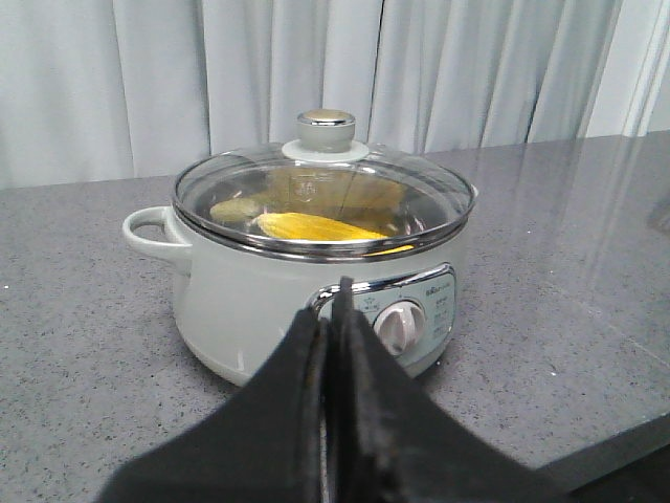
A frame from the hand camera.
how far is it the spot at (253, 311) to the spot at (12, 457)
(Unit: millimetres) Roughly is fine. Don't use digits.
One hundred eighty-one millimetres.
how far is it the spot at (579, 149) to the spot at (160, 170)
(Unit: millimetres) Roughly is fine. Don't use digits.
Eight hundred twenty-six millimetres.
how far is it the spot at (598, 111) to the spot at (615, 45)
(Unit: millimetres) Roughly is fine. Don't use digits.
One hundred forty-three millimetres.
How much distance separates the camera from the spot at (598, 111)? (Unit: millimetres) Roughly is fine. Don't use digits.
One thousand one hundred seventy-two millimetres.
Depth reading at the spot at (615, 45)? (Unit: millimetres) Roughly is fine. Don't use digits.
One thousand one hundred four millimetres.
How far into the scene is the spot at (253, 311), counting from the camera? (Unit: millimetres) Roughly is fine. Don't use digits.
Three hundred forty-one millimetres.
